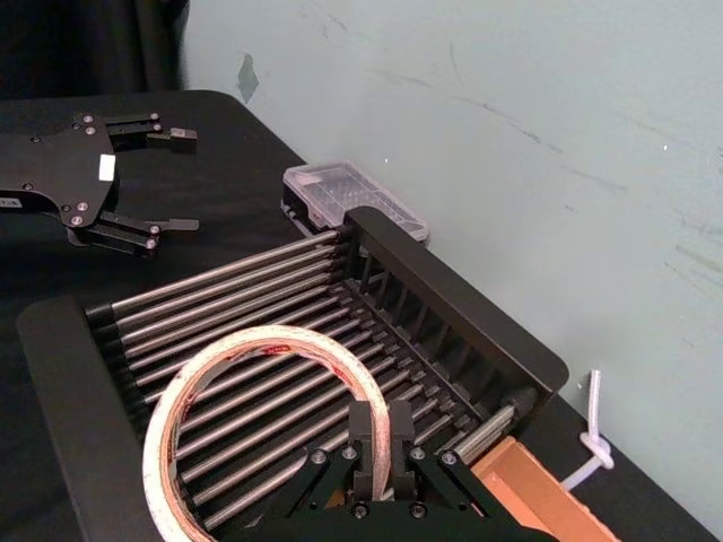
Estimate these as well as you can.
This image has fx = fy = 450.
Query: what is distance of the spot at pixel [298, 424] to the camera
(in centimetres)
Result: About 32 centimetres
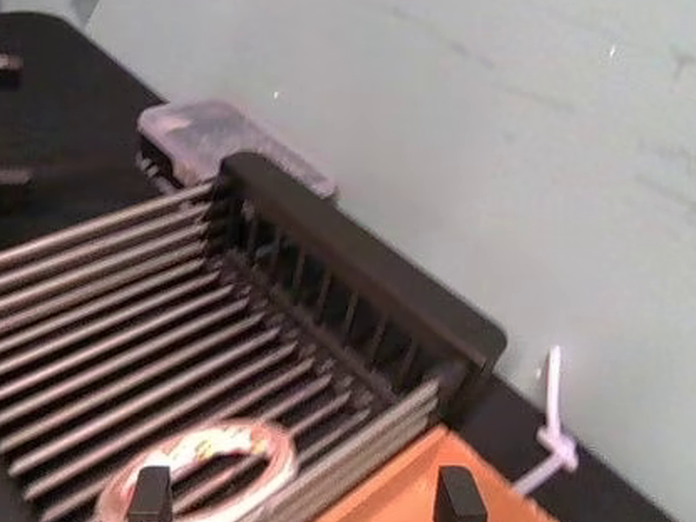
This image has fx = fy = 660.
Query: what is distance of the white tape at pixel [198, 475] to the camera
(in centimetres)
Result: About 33 centimetres
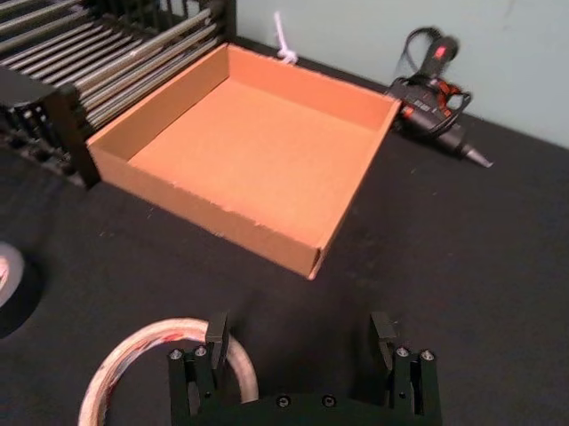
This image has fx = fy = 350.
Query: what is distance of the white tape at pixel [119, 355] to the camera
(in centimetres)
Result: About 20 centimetres
